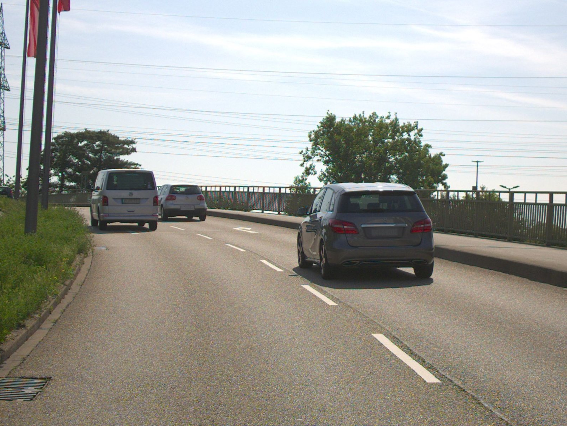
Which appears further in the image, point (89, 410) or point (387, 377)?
point (387, 377)

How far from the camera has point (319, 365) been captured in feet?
34.9

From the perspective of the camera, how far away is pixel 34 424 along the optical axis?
8114mm

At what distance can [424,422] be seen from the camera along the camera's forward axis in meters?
8.05

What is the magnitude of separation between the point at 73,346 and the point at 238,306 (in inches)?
160

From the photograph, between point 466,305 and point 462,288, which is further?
point 462,288

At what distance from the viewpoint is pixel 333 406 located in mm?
8642

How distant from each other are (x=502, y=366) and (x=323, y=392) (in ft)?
6.48

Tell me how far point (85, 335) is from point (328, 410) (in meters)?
4.88

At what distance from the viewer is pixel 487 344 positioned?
38.9 ft

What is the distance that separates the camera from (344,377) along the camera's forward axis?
32.7ft

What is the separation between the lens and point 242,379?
9798mm

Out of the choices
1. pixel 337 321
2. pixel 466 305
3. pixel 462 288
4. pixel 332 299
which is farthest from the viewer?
pixel 462 288

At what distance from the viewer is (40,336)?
12593 mm

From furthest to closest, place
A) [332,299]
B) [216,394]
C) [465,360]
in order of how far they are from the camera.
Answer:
[332,299] → [465,360] → [216,394]

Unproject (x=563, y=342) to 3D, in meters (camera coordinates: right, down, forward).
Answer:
(2.74, 1.25, 11.86)

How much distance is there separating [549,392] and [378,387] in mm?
1303

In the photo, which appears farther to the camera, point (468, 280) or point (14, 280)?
point (468, 280)

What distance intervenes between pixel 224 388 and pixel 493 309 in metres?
6.37

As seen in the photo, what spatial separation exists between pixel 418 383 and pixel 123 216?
28380mm

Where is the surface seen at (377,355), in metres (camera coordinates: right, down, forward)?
(0.86, 1.29, 11.06)

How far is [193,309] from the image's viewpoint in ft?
50.3

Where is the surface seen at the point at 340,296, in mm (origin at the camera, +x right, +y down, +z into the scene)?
(797, 1148, 16902)
